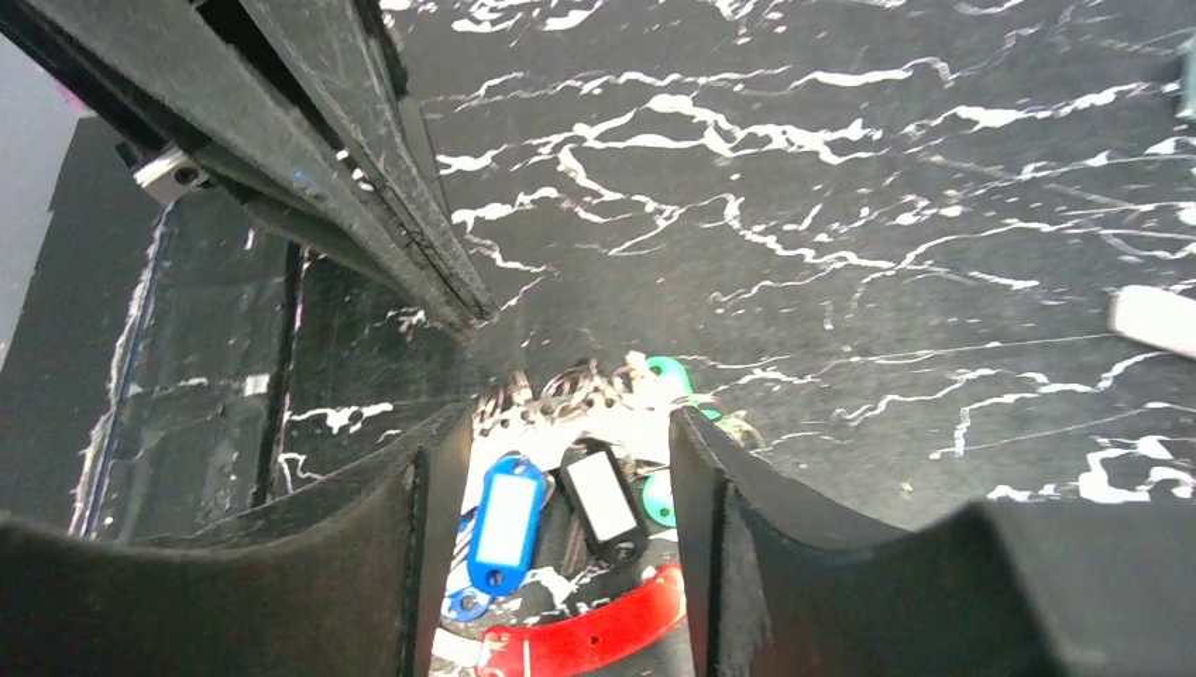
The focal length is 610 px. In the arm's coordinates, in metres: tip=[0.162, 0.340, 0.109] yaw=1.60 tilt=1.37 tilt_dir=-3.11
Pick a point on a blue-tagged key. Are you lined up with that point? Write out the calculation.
Blue-tagged key: pixel (516, 483)
Where the gripper would land, going straight down: (583, 499)
Gap right in the picture ≈ -0.024 m
Gap up in the picture ≈ 0.005 m
Picture right, in the arm's axes = (cos(yaw), sin(yaw)) = (cos(1.60), sin(1.60)) = (-0.029, 1.000)
Picture up, in the arm's axes = (-sin(yaw), cos(yaw)) = (-1.000, -0.029)
Move = gap right × picture right + gap up × picture up = -0.024 × (-0.029, 1.000) + 0.005 × (-1.000, -0.029) = (-0.004, -0.024) m
Goal = tip + move = (0.162, 0.340) + (-0.004, -0.024) = (0.158, 0.316) m
Length of the move = √((-0.004)² + (-0.024)²) = 0.024 m
Lined up (within 0.02 m)? 0.024 ≥ 0.02, so no
